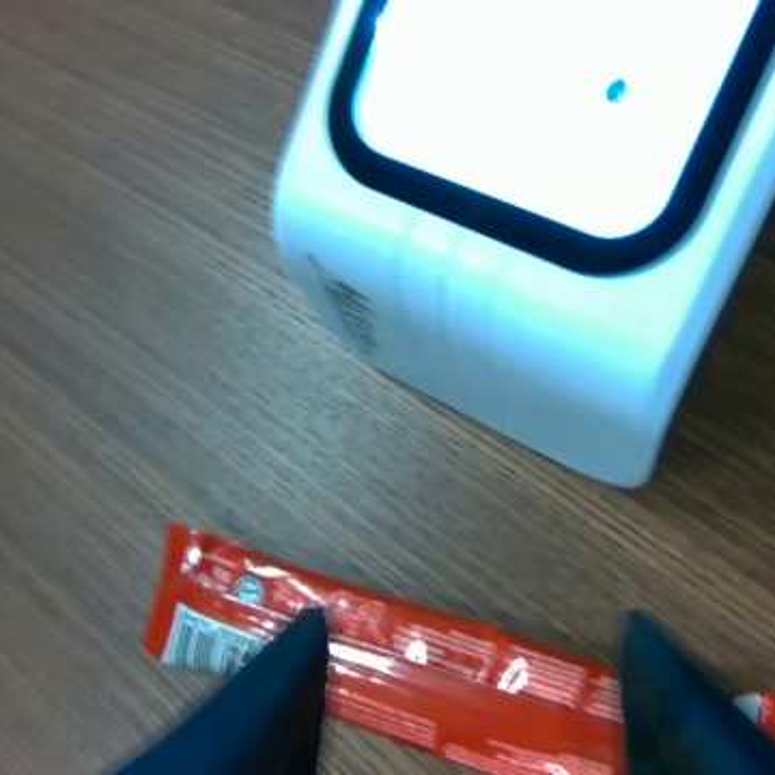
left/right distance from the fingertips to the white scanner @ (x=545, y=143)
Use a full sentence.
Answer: The off-center distance of the white scanner @ (x=545, y=143) from the gripper centerline is 1.2 cm to the right.
